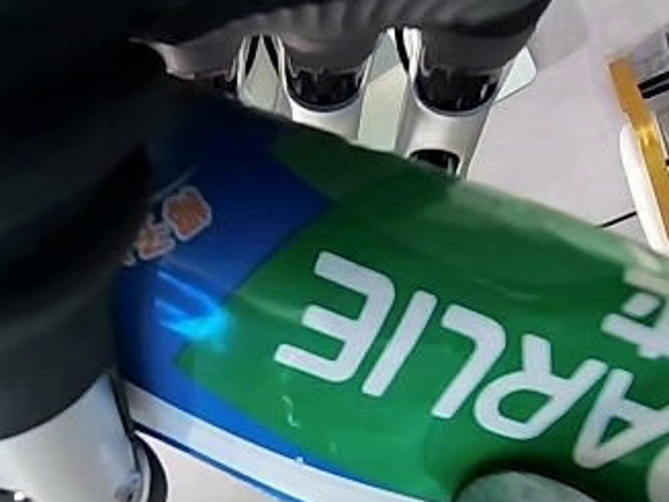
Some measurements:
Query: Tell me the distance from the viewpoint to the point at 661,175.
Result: 59 centimeters
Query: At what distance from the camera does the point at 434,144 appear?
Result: 15 centimeters
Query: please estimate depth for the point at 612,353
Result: 10 centimeters
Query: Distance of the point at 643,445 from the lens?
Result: 9 centimeters
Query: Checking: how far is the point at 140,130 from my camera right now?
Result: 7 centimeters
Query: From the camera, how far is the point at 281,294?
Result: 10 centimeters
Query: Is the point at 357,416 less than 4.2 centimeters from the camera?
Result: no
